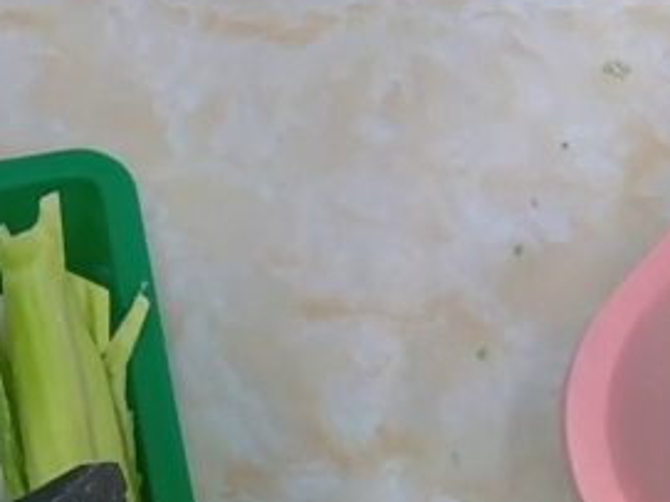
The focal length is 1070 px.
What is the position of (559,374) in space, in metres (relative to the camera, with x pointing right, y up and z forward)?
(0.086, -0.047, 0.401)

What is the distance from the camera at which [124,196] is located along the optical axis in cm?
35.9

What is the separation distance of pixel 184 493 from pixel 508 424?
13.4cm

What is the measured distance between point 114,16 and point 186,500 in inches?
9.34

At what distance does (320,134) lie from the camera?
1.466 ft

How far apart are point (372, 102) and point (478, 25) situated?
2.52 inches

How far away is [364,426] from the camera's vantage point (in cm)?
38.9

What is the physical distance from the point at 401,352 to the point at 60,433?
0.491 feet

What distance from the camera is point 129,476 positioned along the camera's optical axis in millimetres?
315

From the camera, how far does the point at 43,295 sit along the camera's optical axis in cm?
30.5

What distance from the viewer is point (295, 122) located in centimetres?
45.0

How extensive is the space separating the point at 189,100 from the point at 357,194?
0.080 metres

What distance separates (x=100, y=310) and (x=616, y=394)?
0.518 feet

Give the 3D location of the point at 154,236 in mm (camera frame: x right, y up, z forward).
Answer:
(-68, 5, 422)

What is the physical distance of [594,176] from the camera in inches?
17.46

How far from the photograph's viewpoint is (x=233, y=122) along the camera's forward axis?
1.470 ft

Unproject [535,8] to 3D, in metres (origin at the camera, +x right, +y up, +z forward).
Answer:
(0.090, 0.107, 0.484)

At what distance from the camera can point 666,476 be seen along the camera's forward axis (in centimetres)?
28.1
